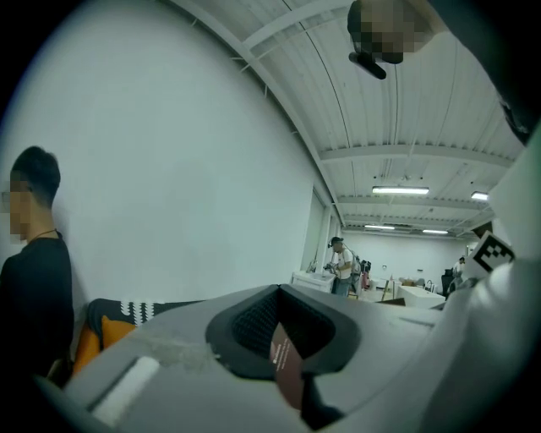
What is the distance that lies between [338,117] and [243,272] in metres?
2.087

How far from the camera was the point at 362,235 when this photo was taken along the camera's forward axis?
4.456 meters

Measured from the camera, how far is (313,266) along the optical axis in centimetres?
207.2

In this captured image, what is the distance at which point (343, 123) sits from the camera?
133.5cm

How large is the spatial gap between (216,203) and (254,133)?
2.394 ft

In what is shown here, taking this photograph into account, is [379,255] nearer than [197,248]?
No

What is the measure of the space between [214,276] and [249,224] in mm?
462

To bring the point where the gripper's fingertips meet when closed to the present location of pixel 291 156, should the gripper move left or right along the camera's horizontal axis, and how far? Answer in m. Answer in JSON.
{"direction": "right", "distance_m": 0.211}

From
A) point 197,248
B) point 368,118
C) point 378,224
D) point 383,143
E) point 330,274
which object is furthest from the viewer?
point 378,224

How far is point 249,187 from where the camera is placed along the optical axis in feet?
3.256

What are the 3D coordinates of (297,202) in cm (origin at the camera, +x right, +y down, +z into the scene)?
(30.6, -25.2, 168.1)

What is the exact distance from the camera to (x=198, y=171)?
65.5 centimetres

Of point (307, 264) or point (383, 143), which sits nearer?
point (383, 143)

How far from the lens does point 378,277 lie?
3.728 m

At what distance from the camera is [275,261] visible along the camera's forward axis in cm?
132.1

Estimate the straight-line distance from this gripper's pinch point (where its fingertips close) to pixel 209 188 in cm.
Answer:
77.7

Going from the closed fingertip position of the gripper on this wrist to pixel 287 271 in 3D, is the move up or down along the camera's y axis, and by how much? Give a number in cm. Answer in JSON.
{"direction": "down", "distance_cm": 58.8}

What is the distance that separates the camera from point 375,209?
3.416 m

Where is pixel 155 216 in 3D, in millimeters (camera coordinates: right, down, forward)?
(-578, -22, 486)

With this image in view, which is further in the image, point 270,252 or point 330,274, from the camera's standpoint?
point 330,274

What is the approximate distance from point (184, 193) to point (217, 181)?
8.94 inches

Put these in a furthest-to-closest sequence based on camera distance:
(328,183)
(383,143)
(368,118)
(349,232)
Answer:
(349,232), (328,183), (383,143), (368,118)

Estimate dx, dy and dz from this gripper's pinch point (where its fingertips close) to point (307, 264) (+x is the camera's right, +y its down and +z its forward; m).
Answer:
(0.728, 0.907, 2.614)

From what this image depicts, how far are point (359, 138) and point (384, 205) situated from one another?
2639mm

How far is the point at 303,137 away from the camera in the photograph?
158.2cm

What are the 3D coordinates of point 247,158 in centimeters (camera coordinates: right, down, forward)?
(-21.7, -50.7, 95.4)

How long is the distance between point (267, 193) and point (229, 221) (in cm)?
48.5
